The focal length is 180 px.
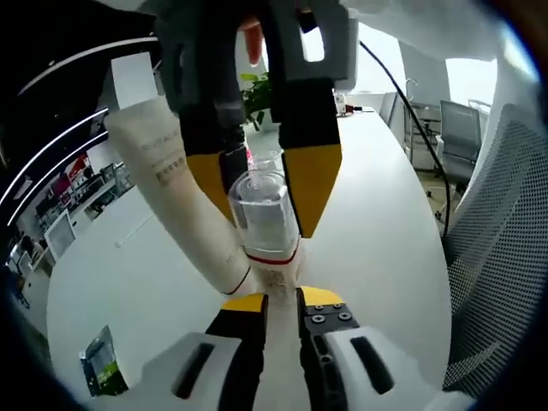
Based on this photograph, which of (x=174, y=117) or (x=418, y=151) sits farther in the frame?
(x=418, y=151)

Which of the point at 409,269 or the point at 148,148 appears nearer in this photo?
the point at 148,148

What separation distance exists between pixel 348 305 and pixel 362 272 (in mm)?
39

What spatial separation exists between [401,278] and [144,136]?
23.1 centimetres

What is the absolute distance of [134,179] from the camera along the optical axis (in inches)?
2.90

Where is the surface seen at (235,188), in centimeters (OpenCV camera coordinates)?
(-1.9, -0.8, 8.1)

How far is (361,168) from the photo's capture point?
1.121 feet

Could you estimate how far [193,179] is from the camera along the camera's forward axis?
0.103 metres

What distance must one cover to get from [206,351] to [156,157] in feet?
0.305

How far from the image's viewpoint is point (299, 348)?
113mm

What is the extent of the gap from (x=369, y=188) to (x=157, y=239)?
39.6cm

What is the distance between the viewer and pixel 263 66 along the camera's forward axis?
1.967 meters

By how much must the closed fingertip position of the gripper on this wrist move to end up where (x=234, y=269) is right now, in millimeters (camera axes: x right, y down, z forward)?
(-33, 2, 15)

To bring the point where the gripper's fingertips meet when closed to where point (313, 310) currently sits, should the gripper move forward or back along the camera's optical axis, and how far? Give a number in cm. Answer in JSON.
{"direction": "back", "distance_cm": 5.3}

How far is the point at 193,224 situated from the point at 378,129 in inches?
29.16

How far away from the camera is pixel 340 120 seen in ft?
2.789

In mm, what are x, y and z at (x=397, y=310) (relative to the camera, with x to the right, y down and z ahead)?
(107, 92, 114)

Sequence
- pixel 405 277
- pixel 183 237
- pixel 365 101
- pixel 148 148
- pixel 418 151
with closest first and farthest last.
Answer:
pixel 148 148, pixel 183 237, pixel 405 277, pixel 418 151, pixel 365 101

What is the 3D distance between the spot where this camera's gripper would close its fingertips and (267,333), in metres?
0.061

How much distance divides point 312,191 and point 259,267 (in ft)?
0.202

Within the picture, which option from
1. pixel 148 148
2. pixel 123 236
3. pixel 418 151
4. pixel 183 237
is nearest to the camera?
pixel 148 148

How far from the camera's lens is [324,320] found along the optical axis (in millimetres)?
62

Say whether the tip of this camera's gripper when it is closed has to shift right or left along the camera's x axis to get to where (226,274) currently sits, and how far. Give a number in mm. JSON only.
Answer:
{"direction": "left", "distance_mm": 38}

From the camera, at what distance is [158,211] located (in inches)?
3.44

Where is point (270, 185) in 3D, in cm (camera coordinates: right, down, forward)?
(-0.3, -0.9, 8.1)

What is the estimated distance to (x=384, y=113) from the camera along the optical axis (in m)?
0.865

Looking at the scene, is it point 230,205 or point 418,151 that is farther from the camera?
point 418,151
